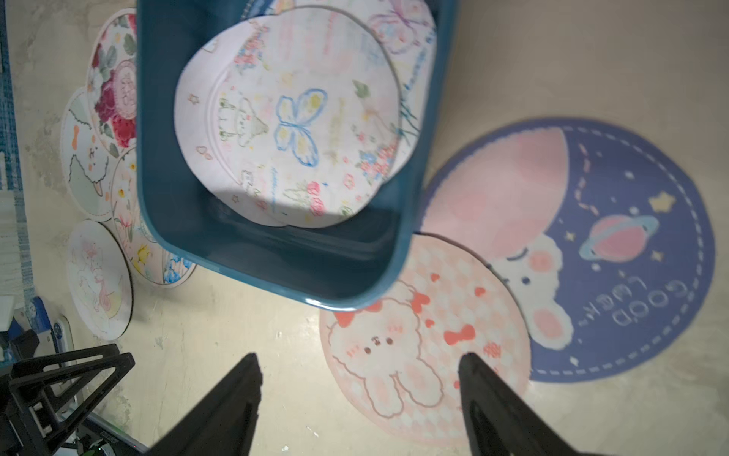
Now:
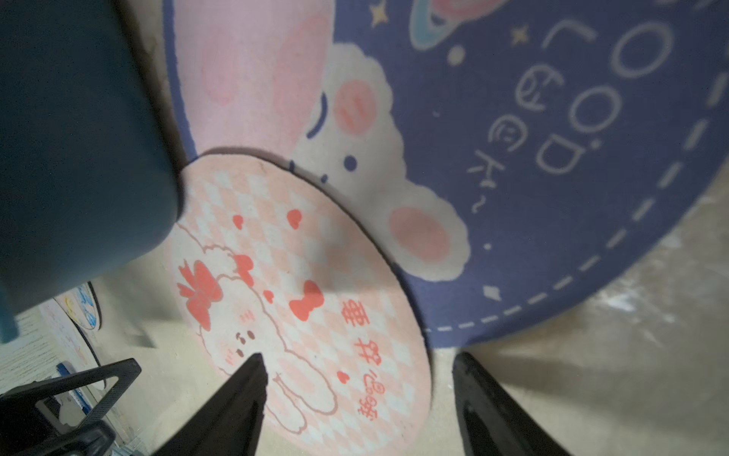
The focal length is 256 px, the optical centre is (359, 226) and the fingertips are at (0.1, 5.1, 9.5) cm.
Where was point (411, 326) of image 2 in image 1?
[525, 366]
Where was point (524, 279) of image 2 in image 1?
[590, 359]
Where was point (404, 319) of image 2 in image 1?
[523, 362]
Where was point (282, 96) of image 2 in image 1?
[502, 237]
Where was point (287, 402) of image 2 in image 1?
[392, 393]
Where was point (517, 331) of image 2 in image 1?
[578, 382]
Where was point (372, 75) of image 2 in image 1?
[556, 254]
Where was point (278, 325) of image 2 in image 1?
[422, 341]
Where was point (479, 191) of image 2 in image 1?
[584, 317]
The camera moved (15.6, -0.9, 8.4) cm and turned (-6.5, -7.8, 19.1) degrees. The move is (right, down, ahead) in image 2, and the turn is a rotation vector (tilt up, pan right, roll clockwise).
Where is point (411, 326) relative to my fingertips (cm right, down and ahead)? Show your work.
Match in image 1: (525, 366)
Lens distortion: small
Without the rotation = (525, 366) rotated by (6.5, 7.8, -19.1) degrees = (606, 274)
Parallax in x = 606 - 411 = 195 px
Pixels from centre = 606 - 359 = 247 px
Depth = (focal length × move right - pixels from centre × move ahead) / parallax = (256 × 15.6 - 247 × 8.4) / 195 = (3993.6 - 2074.8) / 195 = 1918.8 / 195 = 9.8 cm
Right of the camera ≈ 2.0 cm
Down from the camera ≈ 3.6 cm
From the fingertips = (right, down, depth) - fingertips = (2.0, 3.6, 9.8) - (0.1, 5.1, 9.5) = (1.9, -1.5, 0.3) cm
Between the fingers? maybe
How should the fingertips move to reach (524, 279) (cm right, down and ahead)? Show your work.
Match in image 1: (590, 359)
Lens distortion: small
Without the rotation = (590, 359) rotated by (6.5, 7.8, -19.1) degrees = (683, 245)
Parallax in x = 683 - 524 = 159 px
Pixels from centre = 683 - 359 = 324 px
Depth = (focal length × move right - pixels from centre × move ahead) / parallax = (256 × 15.6 - 324 × 8.4) / 159 = (3993.6 - 2721.6) / 159 = 1272 / 159 = 8.0 cm
Right of the camera = (x - centre x) × depth / focal length = (524 - 359) × 8.0 / 256 = 5.2 cm
Down from the camera = (y - centre y) × depth / focal length = (279 - 226) × 8.0 / 256 = 1.7 cm
From the fingertips = (right, down, depth) - fingertips = (5.2, 1.7, 8.0) - (0.1, 5.1, 9.5) = (5.1, -3.4, -1.5) cm
Between the fingers? no
